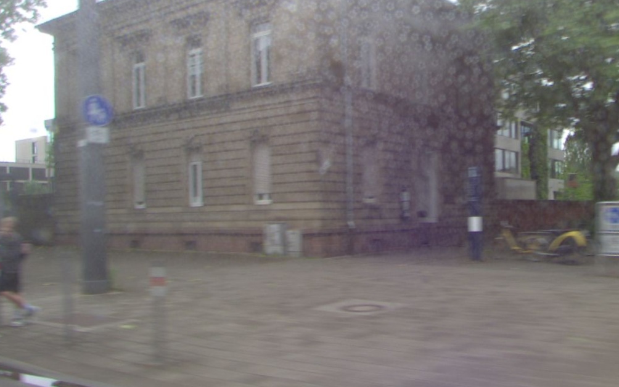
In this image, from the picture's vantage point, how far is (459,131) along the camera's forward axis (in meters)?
25.9

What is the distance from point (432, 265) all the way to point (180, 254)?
9.38m

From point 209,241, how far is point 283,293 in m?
11.0

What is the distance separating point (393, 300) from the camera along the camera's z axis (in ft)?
35.4

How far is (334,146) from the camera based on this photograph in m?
19.7

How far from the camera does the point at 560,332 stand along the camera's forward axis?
751 centimetres

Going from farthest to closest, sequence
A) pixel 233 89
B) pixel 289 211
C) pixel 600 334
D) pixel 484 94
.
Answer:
pixel 484 94 > pixel 233 89 > pixel 289 211 > pixel 600 334

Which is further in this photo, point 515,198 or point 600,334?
point 515,198

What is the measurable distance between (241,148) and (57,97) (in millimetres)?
12576

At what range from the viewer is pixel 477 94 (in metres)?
27.7

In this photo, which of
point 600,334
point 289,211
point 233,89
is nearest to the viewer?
point 600,334

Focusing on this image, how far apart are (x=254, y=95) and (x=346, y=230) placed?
5.36 meters

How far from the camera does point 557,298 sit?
408 inches

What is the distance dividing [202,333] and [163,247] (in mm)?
16368

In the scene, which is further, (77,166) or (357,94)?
(77,166)

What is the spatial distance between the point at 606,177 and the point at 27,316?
70.0 feet

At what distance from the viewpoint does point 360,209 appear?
20.6 meters

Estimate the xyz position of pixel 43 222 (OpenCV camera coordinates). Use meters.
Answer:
(-12.28, 1.34, 30.72)

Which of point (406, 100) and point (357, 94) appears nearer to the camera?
point (357, 94)

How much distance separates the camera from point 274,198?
805 inches

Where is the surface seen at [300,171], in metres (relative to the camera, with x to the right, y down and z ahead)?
(-0.24, -0.68, 19.70)

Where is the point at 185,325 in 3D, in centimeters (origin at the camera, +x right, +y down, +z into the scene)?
(-175, 184, 903)

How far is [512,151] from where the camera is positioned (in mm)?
64156
